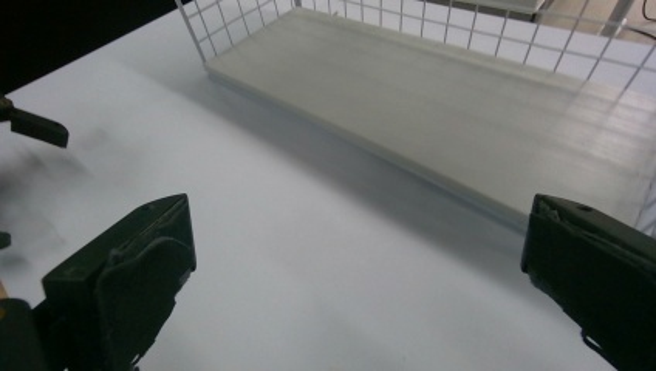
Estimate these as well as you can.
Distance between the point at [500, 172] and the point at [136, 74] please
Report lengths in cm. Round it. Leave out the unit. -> 40
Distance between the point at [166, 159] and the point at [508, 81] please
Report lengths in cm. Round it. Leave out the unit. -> 30
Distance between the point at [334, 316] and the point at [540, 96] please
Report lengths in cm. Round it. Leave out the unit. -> 23
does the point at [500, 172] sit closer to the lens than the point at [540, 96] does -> yes
